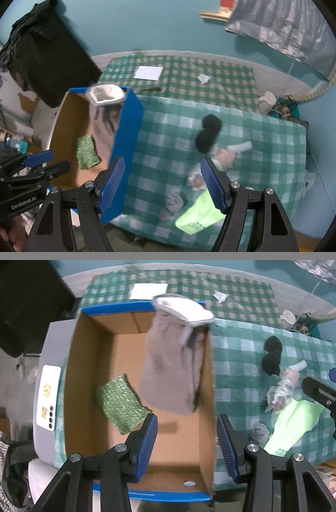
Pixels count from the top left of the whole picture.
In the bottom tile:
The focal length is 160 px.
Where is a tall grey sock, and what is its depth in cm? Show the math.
Location: (173, 362)
Endpoints: (146, 348), (203, 359)
Size in the image = √((203 − 146)² + (359 − 348)²) = 58 px
Actual size ≈ 9.0 cm
Distance = focal length × actual size ÷ size in the image = 160 × 9.0 ÷ 58 = 24.8 cm
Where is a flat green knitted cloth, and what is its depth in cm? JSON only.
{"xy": [120, 406], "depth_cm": 29.0}
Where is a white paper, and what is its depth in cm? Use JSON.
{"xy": [148, 289], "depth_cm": 75.7}
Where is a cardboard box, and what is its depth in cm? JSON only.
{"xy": [144, 310], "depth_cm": 25.3}
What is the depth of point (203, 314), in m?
0.212
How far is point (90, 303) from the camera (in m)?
0.717
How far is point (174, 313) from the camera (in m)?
0.177
